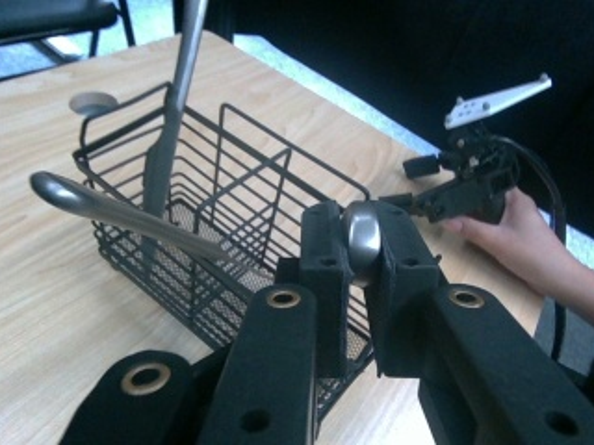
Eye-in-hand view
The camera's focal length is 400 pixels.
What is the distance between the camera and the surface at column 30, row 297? Approx. 0.302 metres.
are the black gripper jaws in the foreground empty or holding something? holding something metallic
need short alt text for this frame A black gripper holds a shiny metal piece over a wire basket on a wooden table, with a person's hand in the background.
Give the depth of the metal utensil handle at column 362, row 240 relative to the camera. Approx. 0.089 metres.
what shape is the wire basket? It's a rectangular, open-topped box.
